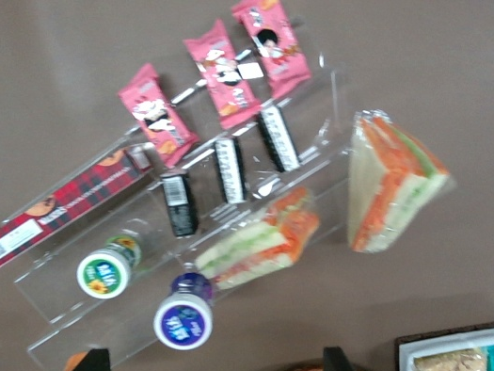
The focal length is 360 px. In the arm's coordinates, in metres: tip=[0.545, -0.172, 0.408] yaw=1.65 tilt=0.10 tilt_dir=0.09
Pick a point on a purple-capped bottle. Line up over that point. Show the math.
Purple-capped bottle: pixel (183, 320)
Going straight down, the gripper lands at: (233, 235)
Error right in the picture ≈ -0.051 m
Error up in the picture ≈ -0.081 m
Picture right, in the arm's axes = (cos(yaw), sin(yaw)) = (cos(1.65), sin(1.65)) = (-0.079, 0.997)
Picture up, in the arm's axes = (-sin(yaw), cos(yaw)) = (-0.997, -0.079)
Move = error right × picture right + error up × picture up = -0.051 × (-0.079, 0.997) + (-0.081) × (-0.997, -0.079) = (0.085, -0.044) m
Target = tip + move = (0.545, -0.172) + (0.085, -0.044) = (0.630, -0.216) m
Distance to move = √(0.085² + (-0.044)²) = 0.096 m
Lined up already (within 0.02 m)? 0.096 ≥ 0.02, so no
